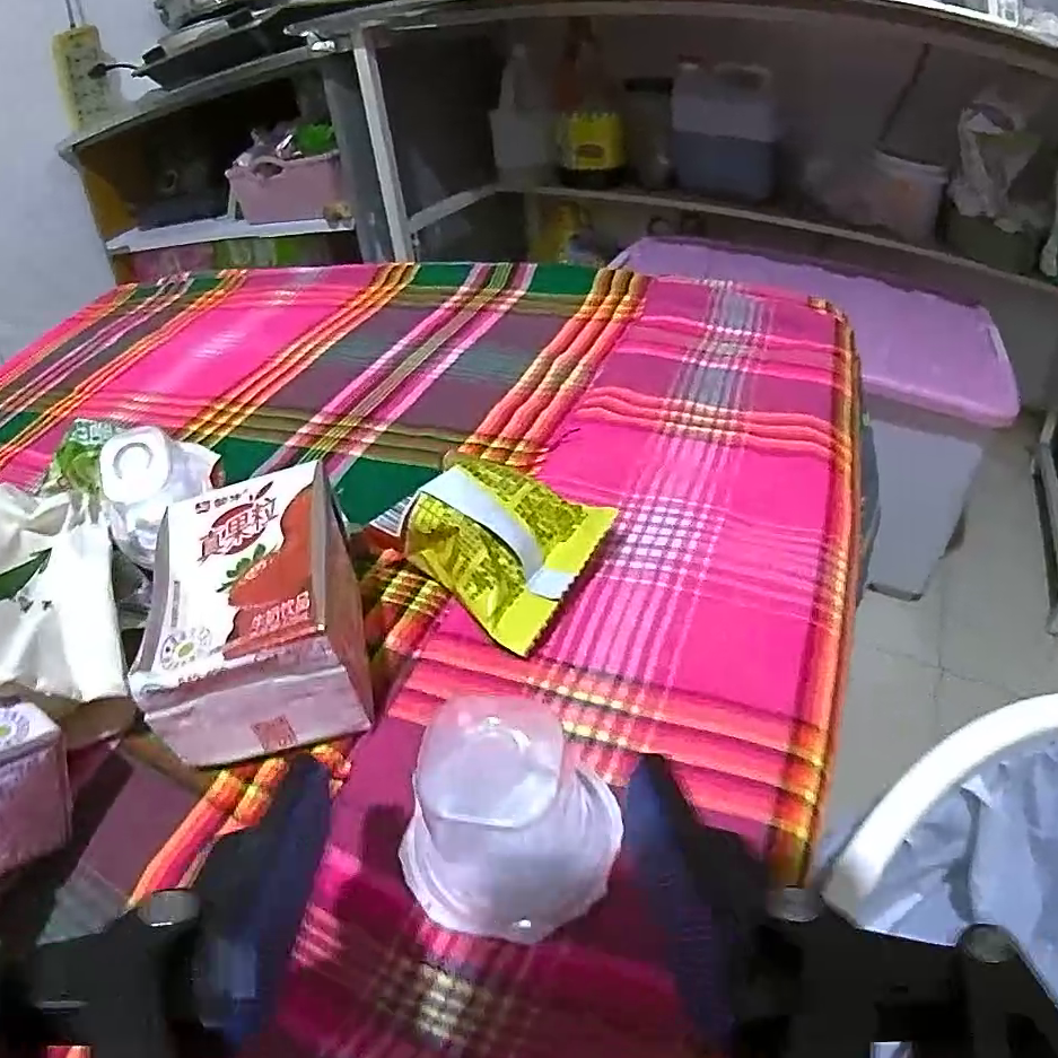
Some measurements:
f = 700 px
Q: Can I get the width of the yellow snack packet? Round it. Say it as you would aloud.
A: five centimetres
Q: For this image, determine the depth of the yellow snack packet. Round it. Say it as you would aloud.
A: eighteen centimetres
